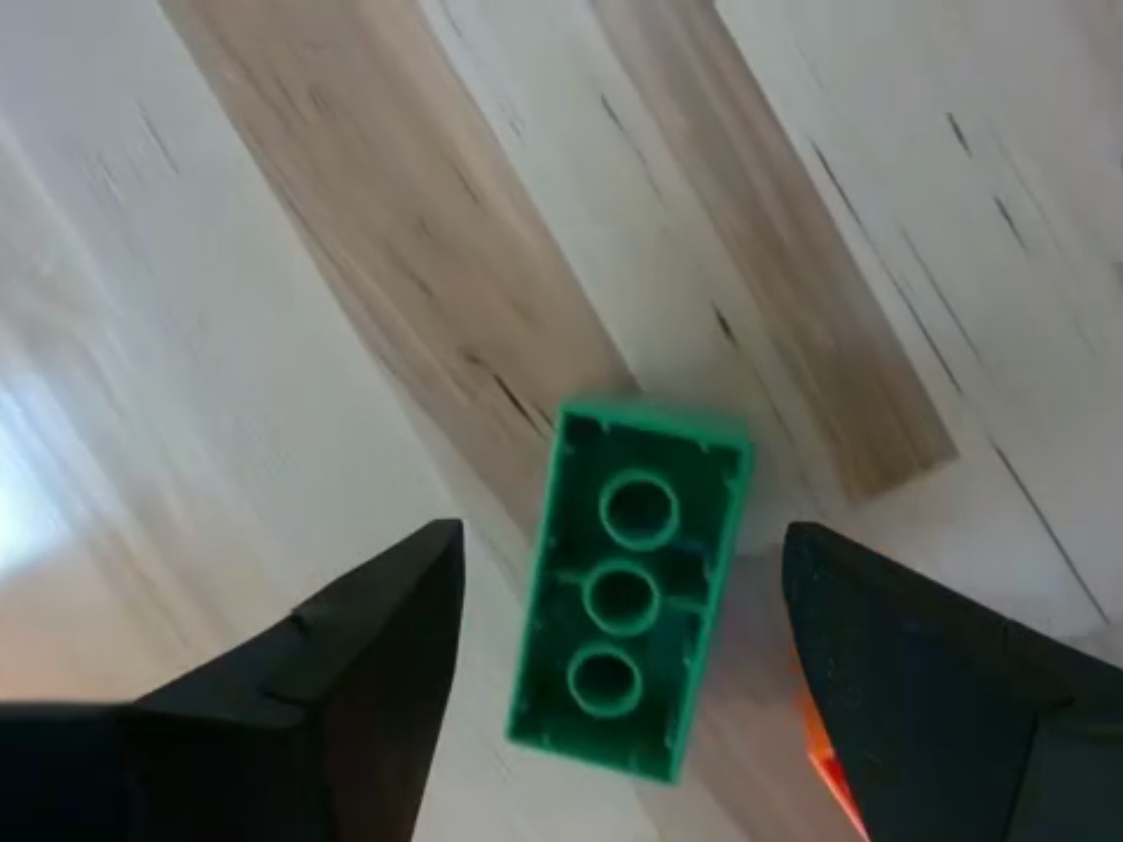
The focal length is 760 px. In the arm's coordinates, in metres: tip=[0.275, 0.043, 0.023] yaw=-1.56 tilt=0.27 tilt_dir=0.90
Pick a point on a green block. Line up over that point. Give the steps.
Green block: at (621, 592)
Going straight down, the gripper lands at: (649, 533)
Error right in the picture: about -0.005 m
Error up in the picture: about -0.013 m
Picture right, in the arm's axes = (cos(yaw), sin(yaw)) = (cos(-1.56), sin(-1.56)) = (0.011, -1.000)
Picture up, in the arm's axes = (-sin(yaw), cos(yaw)) = (1.000, 0.011)
Move = error right * picture right + error up * picture up = -0.005 * (0.011, -1.000) + (-0.013) * (1.000, 0.011) = (-0.013, 0.005) m
Target = tip + move = (0.275, 0.043) + (-0.013, 0.005) = (0.262, 0.048) m
Length of the move = sqrt((-0.013)^2 + 0.005^2) = 0.014 m
Lined up to begin with (within 0.02 m)? 0.014 < 0.02, so yes
